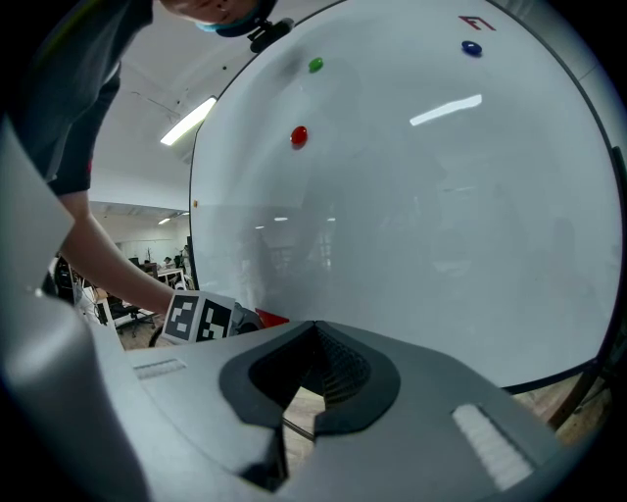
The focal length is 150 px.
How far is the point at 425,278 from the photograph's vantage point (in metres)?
0.13

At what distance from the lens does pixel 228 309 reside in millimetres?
177

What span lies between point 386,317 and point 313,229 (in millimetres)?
147

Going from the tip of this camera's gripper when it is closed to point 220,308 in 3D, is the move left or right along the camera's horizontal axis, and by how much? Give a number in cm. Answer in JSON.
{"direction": "left", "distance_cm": 11.6}

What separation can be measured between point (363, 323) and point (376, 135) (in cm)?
23.3

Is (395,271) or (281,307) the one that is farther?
(281,307)

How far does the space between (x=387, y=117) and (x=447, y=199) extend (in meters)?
0.12

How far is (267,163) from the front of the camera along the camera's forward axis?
246 millimetres

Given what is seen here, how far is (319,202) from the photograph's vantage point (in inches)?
7.71

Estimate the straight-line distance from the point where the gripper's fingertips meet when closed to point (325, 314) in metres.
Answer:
0.11

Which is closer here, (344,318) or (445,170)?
(445,170)

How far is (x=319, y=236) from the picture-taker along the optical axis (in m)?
0.20

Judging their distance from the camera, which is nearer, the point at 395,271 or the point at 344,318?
the point at 395,271

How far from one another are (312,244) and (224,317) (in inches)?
6.09

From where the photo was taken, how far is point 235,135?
311mm

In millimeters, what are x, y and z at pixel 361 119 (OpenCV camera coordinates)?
(60, -164, 150)

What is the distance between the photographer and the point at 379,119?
13.8cm

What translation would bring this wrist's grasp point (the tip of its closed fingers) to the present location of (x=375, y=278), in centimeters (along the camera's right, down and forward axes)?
(7.8, -1.6, 5.8)

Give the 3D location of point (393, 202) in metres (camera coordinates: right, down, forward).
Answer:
(0.085, -0.049, 0.146)

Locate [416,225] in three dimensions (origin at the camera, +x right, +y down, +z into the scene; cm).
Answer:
(10.6, -2.3, 13.6)

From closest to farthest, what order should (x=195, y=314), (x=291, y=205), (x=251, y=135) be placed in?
(x=195, y=314), (x=291, y=205), (x=251, y=135)

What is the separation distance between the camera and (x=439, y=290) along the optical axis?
126 mm

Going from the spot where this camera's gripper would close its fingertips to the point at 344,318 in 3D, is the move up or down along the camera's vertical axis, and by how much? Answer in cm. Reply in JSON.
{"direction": "down", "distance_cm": 4.4}

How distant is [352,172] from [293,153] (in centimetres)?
10.9

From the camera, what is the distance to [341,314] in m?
0.19

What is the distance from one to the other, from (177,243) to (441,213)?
5515 mm

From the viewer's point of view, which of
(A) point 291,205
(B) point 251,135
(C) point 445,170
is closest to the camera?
(C) point 445,170
